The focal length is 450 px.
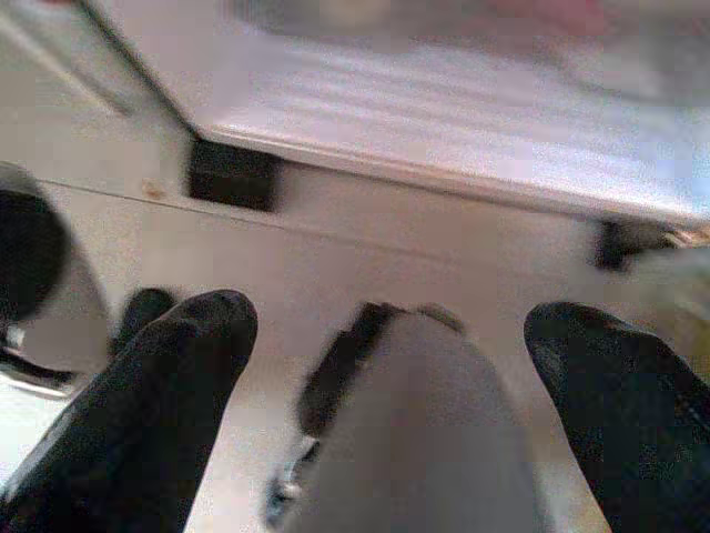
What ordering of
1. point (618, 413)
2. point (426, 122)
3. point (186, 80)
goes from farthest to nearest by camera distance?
point (426, 122) → point (186, 80) → point (618, 413)

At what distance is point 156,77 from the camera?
364 millimetres

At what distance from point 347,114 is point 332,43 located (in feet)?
0.25

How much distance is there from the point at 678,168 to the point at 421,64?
11.99 inches

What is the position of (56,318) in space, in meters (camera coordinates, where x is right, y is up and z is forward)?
(-0.204, -0.037, 0.305)

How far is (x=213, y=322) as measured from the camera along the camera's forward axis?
0.271ft

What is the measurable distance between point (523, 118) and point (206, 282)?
0.42 meters

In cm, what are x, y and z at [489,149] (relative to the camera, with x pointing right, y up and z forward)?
(14.7, 12.4, 48.6)

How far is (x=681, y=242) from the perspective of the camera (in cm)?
54.3

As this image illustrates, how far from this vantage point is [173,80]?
0.38 m

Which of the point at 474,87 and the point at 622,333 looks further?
the point at 474,87

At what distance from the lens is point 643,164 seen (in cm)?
48.9

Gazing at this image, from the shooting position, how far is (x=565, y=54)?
0.46 metres

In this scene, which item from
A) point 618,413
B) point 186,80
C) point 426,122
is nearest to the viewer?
point 618,413

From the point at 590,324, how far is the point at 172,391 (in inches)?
2.88

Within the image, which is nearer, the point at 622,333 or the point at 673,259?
the point at 622,333

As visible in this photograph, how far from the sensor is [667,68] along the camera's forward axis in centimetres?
44.5

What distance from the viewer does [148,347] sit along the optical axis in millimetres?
70

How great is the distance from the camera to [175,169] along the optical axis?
1.885ft

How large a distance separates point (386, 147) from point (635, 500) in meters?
0.45

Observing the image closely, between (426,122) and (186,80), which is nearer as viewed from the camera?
(186,80)

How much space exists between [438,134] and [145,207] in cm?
37.6

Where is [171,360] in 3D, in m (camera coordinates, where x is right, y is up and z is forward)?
(-0.028, -0.015, 0.068)
